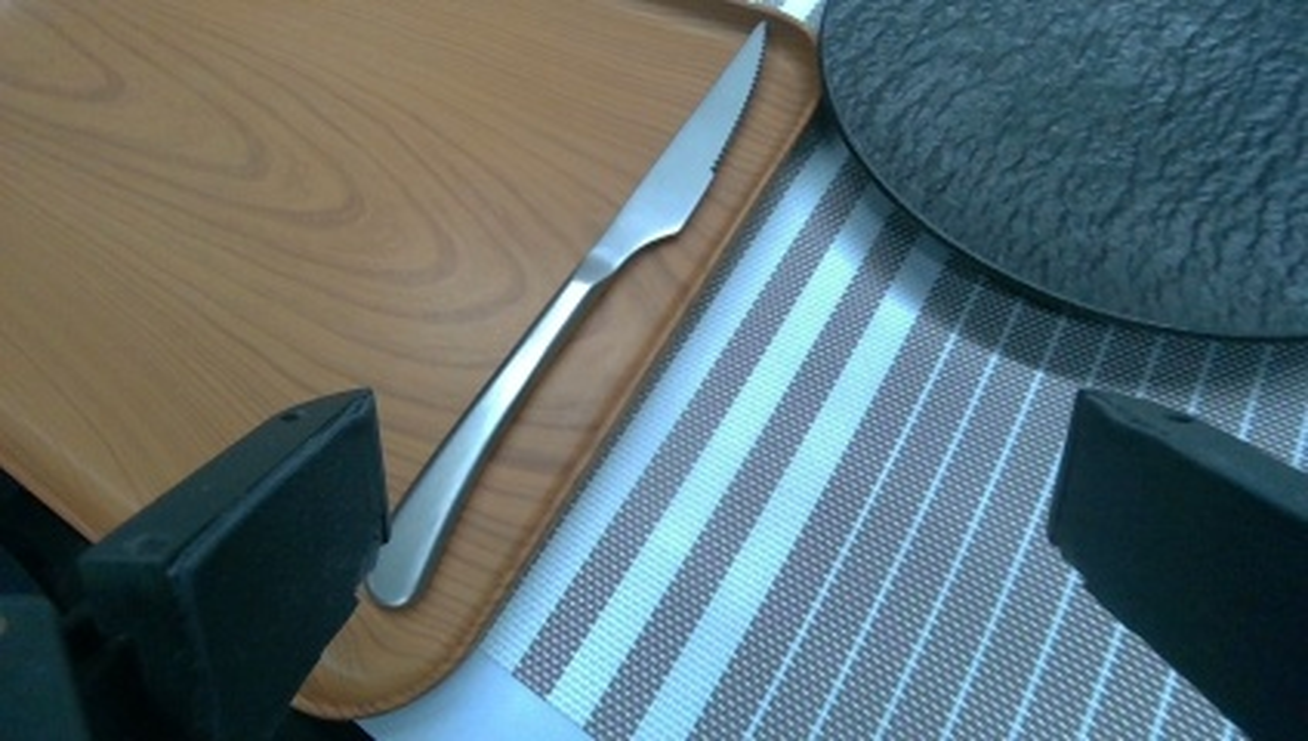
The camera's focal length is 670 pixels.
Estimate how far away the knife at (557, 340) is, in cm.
22.0
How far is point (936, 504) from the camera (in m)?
0.18
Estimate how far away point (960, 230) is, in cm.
19.1
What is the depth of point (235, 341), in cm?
22.0
